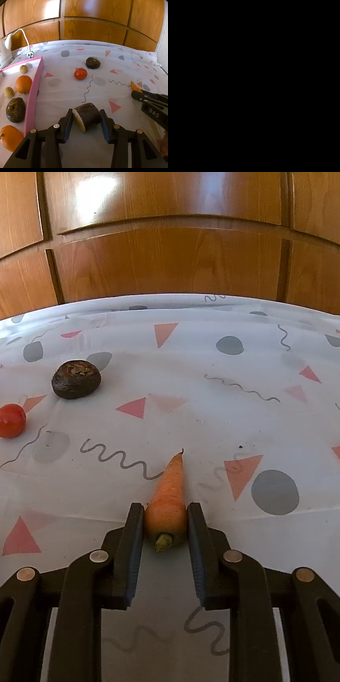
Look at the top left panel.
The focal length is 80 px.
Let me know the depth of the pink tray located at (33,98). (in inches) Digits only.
4.5

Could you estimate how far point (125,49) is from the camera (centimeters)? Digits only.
40.8

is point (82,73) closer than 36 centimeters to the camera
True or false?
true

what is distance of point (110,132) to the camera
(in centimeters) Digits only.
6.4

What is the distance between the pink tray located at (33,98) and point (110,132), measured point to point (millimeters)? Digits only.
125

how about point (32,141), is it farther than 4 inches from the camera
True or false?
false

